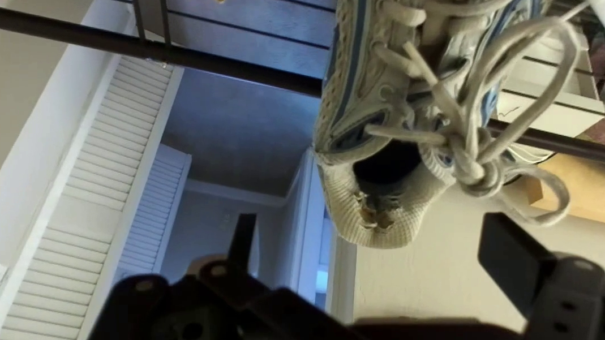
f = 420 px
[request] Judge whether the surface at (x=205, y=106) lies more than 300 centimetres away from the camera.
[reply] no
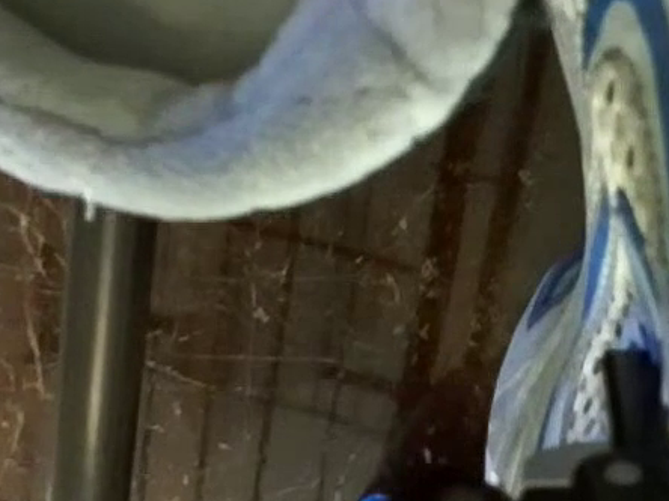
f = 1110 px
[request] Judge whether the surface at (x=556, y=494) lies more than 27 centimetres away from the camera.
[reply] no
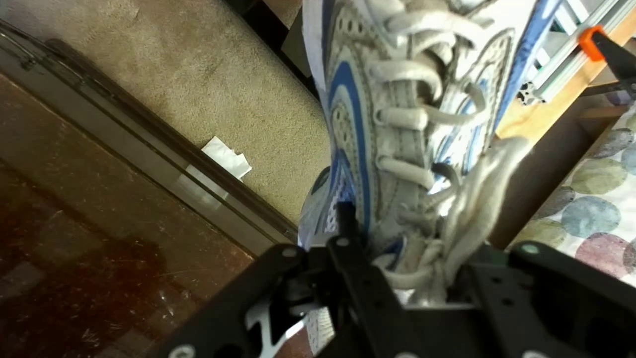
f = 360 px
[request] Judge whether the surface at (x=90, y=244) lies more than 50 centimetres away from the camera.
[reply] no
